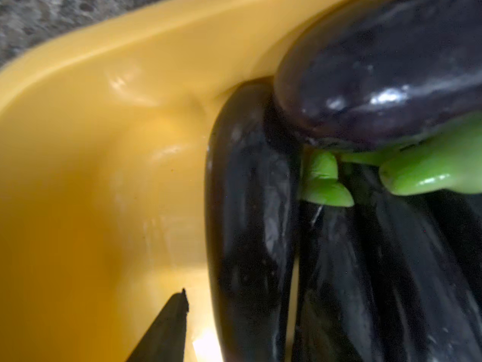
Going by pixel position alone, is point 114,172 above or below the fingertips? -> above
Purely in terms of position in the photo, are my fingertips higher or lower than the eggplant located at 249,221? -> lower
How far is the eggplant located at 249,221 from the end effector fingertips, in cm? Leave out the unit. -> 3.4
